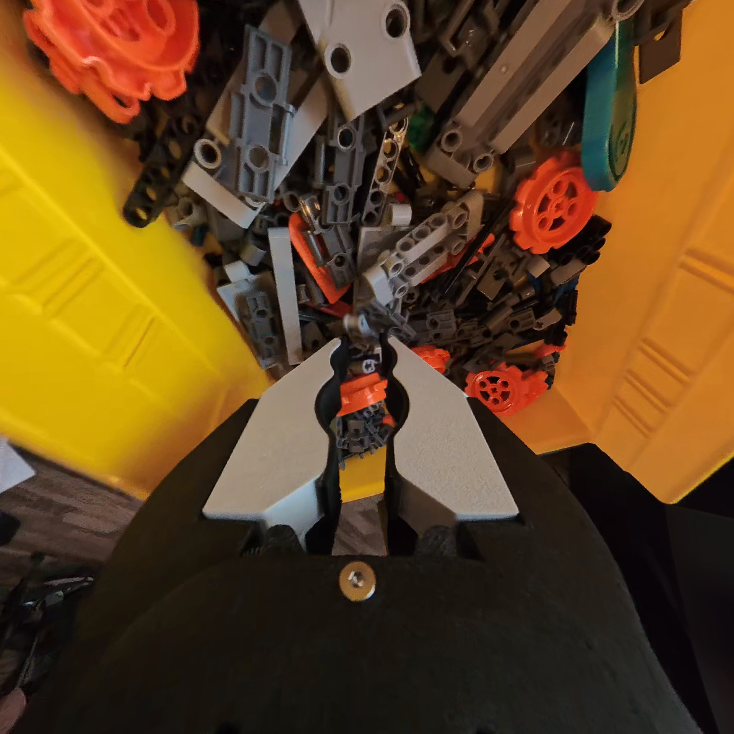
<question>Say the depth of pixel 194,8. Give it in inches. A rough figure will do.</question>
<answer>About 3in</answer>
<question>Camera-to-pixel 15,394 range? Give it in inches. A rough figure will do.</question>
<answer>About 3in</answer>
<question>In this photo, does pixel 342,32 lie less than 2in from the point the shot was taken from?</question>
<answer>No</answer>
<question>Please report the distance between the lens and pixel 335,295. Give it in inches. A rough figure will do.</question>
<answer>About 6in</answer>
